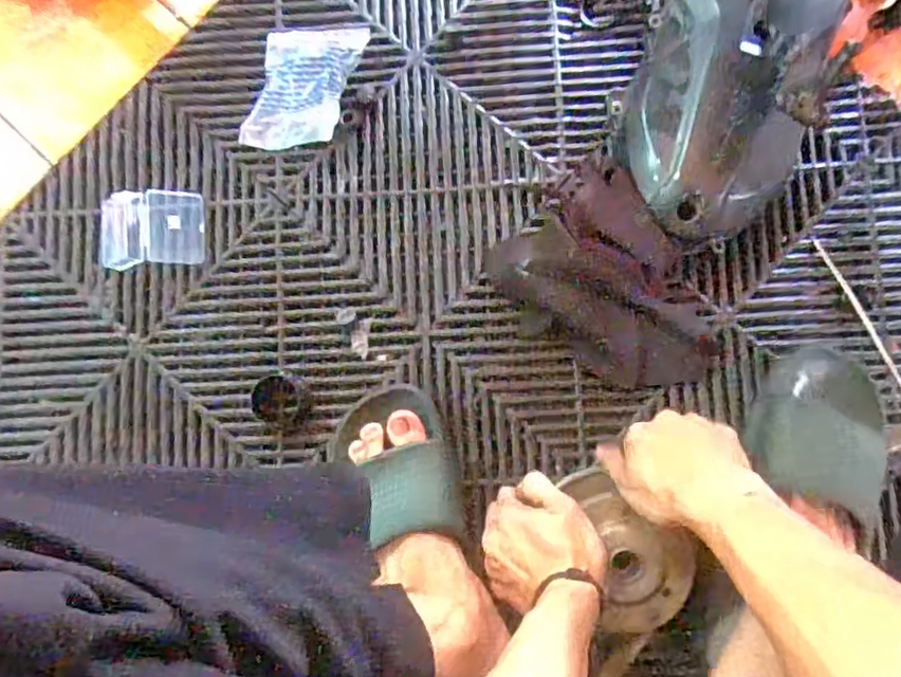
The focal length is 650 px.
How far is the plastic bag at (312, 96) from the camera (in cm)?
65.4
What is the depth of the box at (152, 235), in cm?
65.4
